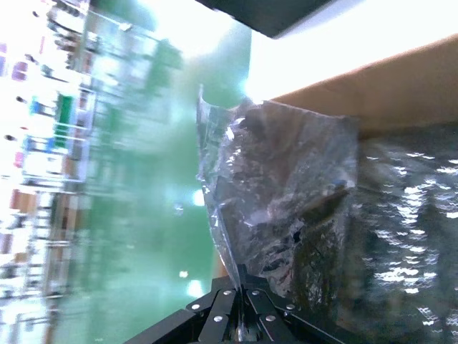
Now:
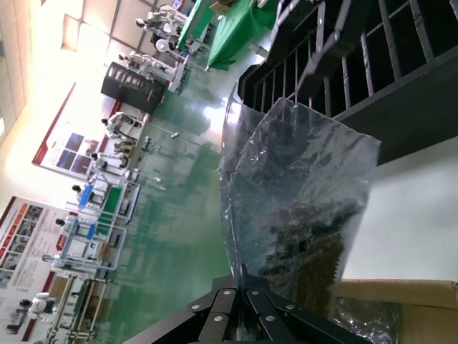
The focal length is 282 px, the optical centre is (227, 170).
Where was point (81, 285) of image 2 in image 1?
[51, 200]
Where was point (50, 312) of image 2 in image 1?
[24, 227]
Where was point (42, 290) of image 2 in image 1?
[10, 208]
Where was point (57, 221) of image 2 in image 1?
[6, 136]
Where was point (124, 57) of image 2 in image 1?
out of view
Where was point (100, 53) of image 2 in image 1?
out of view
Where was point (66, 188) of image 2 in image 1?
[9, 100]
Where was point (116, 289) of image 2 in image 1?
[89, 200]
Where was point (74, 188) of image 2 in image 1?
[17, 99]
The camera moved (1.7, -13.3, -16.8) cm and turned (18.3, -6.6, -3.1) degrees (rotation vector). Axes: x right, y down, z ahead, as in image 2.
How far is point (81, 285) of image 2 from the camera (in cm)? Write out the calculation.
Same point in image 1: (51, 200)
Lens distortion: small
With the camera's turn undone = (51, 200) rotated by (-18.3, 6.6, 3.1) degrees = (78, 283)
Shift in x = 78 - 81 = -3 px, too small to triangulate
Depth ≈ 536.1 cm
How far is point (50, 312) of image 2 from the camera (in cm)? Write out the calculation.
Same point in image 1: (24, 227)
Lens distortion: small
With the camera's turn undone = (24, 227) rotated by (-18.3, 6.6, 3.1) degrees = (45, 311)
Shift in x = 45 - 50 = -5 px, too small to triangulate
Depth ≈ 528.2 cm
